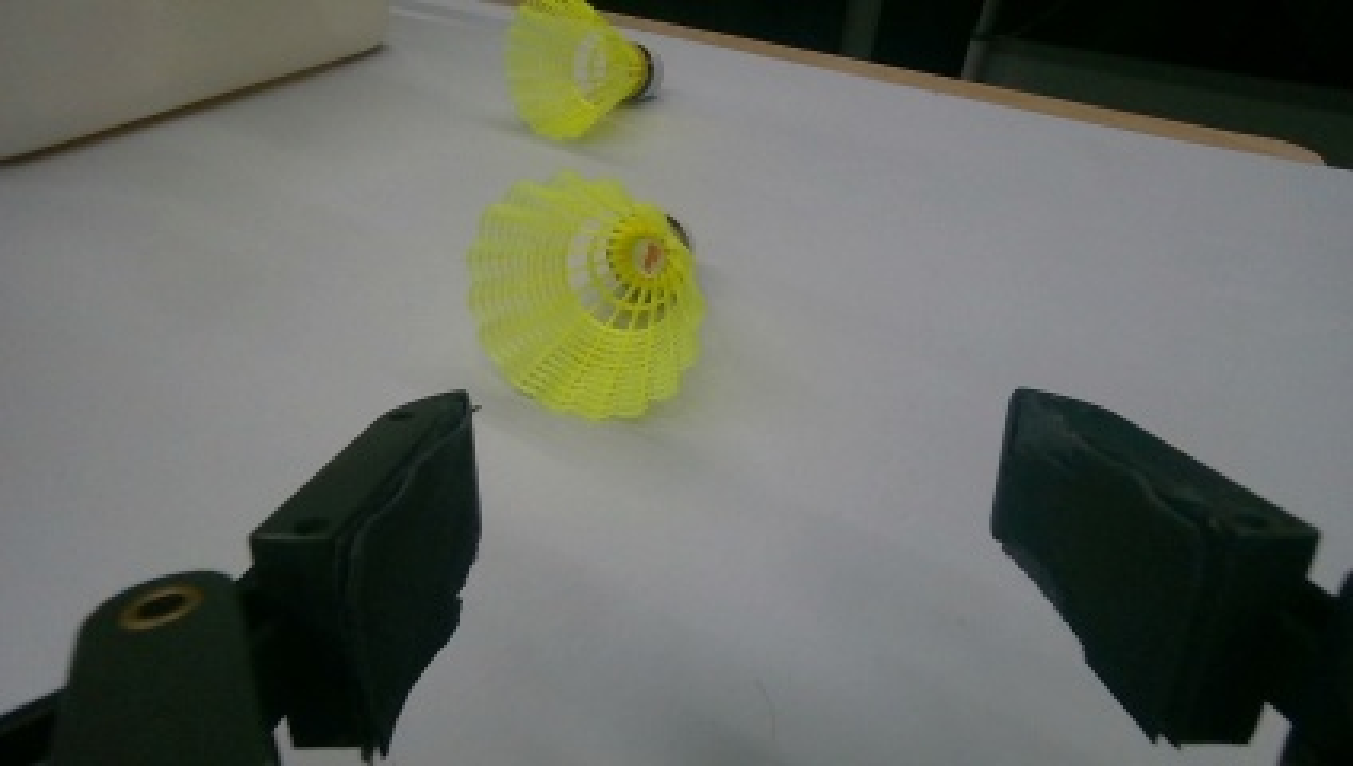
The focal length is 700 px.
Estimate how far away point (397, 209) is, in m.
0.28
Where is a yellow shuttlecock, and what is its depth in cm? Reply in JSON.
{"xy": [585, 292], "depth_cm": 21.8}
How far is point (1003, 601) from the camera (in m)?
0.15
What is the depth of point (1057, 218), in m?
0.29
